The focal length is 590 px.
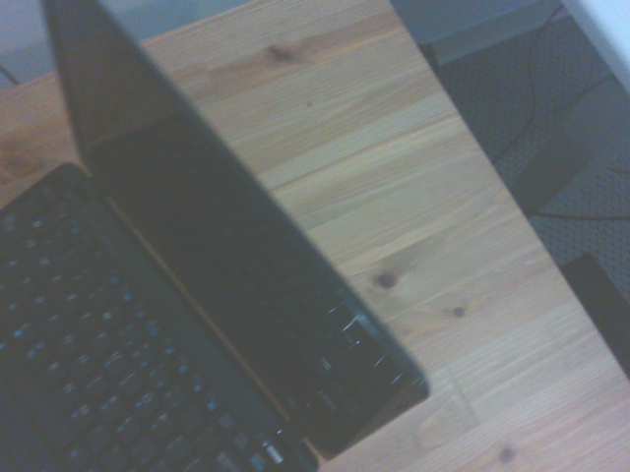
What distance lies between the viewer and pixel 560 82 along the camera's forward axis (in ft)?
4.465

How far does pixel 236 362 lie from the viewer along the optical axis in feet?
1.376

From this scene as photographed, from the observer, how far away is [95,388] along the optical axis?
0.408 m

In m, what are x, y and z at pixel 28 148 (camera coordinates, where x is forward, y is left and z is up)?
(0.481, 0.227, 0.076)

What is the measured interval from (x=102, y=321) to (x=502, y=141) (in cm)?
108.5

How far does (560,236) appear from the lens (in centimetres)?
126.1

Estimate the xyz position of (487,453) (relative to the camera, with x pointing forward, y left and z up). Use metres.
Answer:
(0.416, -0.121, -0.146)

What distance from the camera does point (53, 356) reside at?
41.5 cm

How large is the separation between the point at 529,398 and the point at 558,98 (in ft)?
3.578

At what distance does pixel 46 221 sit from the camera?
44.7 centimetres

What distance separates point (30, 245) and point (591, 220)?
114.6 centimetres

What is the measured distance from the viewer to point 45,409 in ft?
1.324

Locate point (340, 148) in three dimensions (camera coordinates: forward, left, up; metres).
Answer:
(0.492, -0.023, 0.078)

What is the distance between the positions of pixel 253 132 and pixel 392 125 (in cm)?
11.6

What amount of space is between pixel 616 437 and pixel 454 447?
0.382 feet

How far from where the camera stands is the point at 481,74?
136.3 cm

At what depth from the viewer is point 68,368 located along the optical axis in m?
0.412

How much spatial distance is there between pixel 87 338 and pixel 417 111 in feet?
1.042
